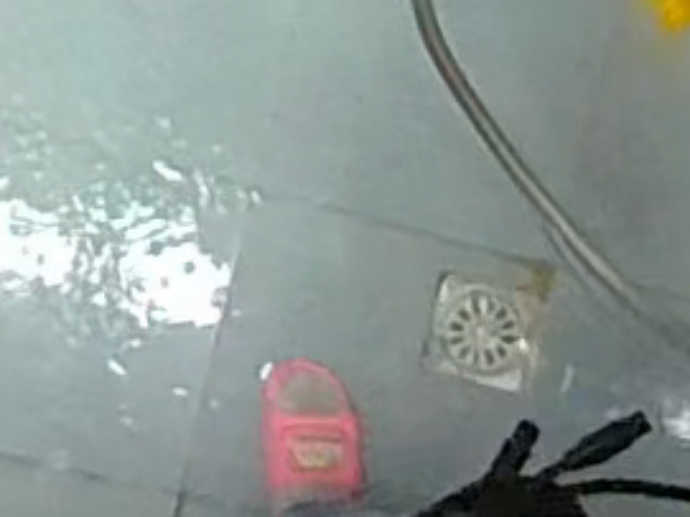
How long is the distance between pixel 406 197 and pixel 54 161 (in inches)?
13.31

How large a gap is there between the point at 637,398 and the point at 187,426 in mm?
441

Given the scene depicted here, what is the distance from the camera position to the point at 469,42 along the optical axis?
142.1cm

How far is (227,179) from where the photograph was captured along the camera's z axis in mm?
1425

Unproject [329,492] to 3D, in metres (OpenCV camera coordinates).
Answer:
(-0.014, 0.220, 1.357)

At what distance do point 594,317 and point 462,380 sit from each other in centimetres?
14.7

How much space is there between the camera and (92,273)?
1.41m

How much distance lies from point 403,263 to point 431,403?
0.467 ft

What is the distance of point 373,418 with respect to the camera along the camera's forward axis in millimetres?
1430

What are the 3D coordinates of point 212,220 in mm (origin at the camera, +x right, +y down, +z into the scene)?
(-127, -36, 1423)

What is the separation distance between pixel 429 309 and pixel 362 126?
192mm

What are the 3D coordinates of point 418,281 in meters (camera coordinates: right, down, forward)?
(0.074, 0.023, 1.435)

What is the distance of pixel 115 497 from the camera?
1407 mm

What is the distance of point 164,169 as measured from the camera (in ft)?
4.66

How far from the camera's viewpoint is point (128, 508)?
1.41 metres

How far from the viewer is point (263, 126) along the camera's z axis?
1.43 m

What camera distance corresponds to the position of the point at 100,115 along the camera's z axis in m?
1.42

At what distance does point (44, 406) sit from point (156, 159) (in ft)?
0.85
